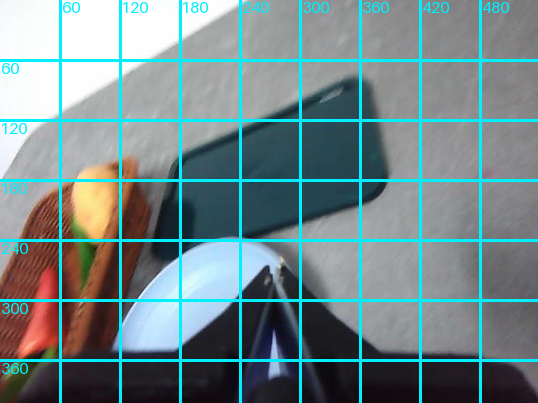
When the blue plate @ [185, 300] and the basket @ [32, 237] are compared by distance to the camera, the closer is the blue plate.
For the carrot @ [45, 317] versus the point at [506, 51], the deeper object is the carrot @ [45, 317].
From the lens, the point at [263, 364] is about 3.9 inches away.
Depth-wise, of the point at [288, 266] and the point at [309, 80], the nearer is the point at [288, 266].
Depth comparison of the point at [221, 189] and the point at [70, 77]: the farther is the point at [70, 77].
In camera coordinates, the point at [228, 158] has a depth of 18.0 inches.
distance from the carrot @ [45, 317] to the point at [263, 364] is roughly 16.5 inches
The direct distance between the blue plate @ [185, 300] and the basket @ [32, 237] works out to 10.6 inches.
